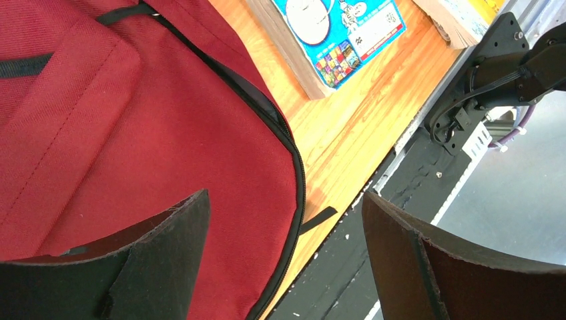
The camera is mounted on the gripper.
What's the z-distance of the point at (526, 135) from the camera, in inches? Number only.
17.1

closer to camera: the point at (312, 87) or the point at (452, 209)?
point at (312, 87)

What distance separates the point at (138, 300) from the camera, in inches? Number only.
3.0

